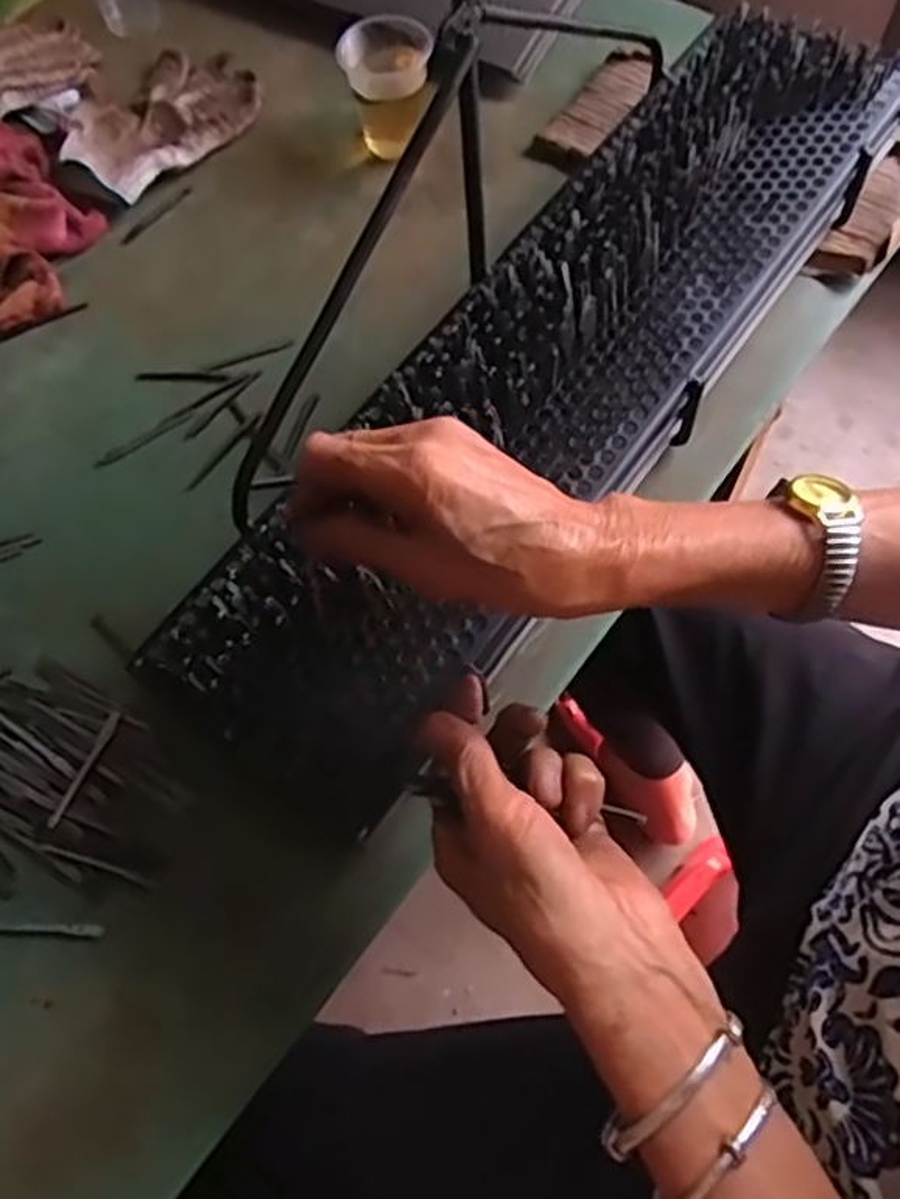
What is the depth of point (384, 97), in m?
0.62
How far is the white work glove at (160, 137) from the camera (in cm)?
68.2
